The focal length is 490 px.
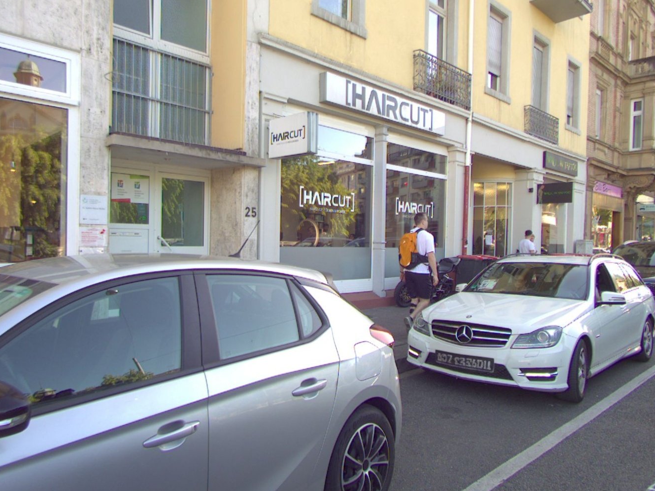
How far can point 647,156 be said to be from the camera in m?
22.4

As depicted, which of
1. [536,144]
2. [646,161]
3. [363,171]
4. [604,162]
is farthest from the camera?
[646,161]

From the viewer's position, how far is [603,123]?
836 inches

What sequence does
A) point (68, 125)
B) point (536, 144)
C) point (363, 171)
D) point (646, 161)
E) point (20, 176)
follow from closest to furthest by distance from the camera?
point (68, 125)
point (20, 176)
point (363, 171)
point (536, 144)
point (646, 161)

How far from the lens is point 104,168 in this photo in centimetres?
678

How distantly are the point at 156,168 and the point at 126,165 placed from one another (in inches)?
19.5

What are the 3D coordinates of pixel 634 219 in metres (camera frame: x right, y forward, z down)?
(13.92, 24.39, -1.15)

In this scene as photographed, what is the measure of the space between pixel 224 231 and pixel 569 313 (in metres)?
4.97

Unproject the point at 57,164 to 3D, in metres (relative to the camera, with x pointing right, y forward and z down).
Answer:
(-3.70, 6.34, -1.07)

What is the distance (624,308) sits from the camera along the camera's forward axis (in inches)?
245

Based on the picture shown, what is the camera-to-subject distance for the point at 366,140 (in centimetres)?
1027

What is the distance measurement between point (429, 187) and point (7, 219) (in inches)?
367

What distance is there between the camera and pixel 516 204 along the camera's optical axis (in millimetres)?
16356

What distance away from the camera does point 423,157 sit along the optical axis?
1476 centimetres

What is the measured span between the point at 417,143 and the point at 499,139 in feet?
11.9

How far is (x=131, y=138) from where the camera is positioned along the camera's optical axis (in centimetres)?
596

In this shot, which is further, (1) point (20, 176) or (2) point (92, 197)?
(1) point (20, 176)

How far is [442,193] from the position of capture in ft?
41.7

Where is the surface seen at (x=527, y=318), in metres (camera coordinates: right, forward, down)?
(1.95, 5.15, 0.69)

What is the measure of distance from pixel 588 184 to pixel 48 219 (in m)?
18.6

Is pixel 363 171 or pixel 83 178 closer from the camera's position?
pixel 83 178

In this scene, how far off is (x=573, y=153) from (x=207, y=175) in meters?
14.6

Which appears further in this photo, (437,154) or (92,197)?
(437,154)
